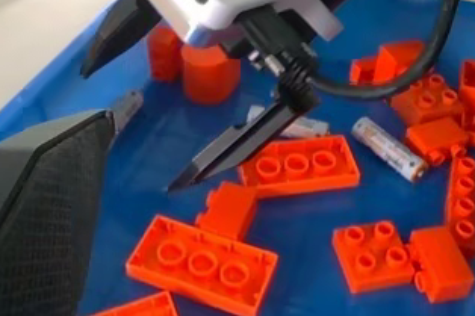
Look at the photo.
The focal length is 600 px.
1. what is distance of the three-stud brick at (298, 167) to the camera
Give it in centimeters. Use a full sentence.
In this image, the depth of the three-stud brick at (298, 167) is roughly 30.5 cm.
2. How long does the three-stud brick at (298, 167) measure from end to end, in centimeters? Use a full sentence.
Tip to tip, the three-stud brick at (298, 167) measures about 5.7 cm.
